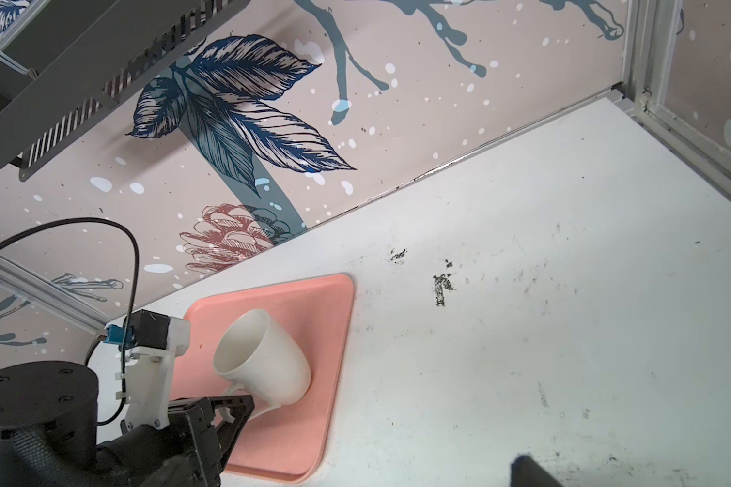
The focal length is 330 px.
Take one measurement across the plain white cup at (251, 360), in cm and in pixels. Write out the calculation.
Real size ≈ 11.4 cm
Opposite edges: (225, 333), (293, 403)
Size in pixels = √((293 - 225)² + (403 - 333)²) = 98 px
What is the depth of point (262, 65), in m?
0.476
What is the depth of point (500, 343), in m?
0.345
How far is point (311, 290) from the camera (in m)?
0.525
